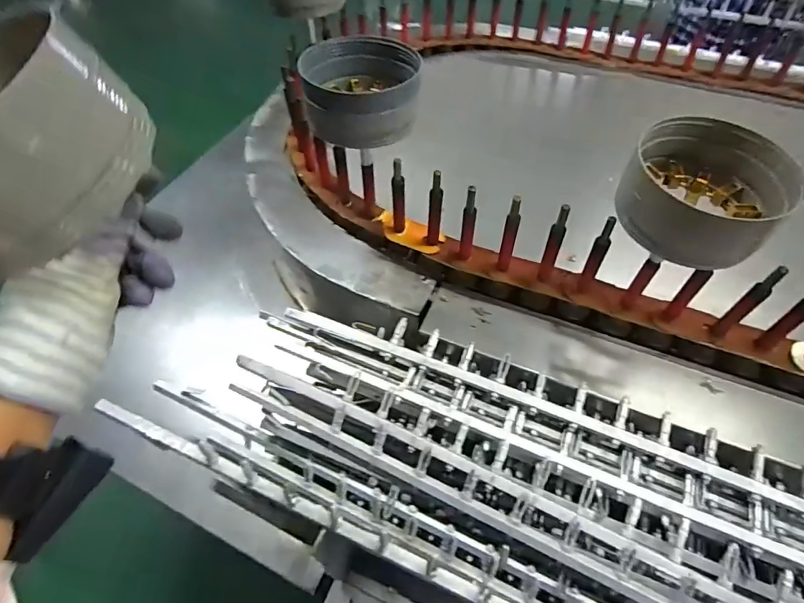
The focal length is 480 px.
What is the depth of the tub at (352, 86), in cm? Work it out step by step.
Edges: (300, 82), (421, 82)
Physical span ≈ 14.2 cm
Span in the image = 421 - 300 = 121 px
Depth = focal length * physical span / span in the image = 480 * 14.2 / 121 = 56.3 cm
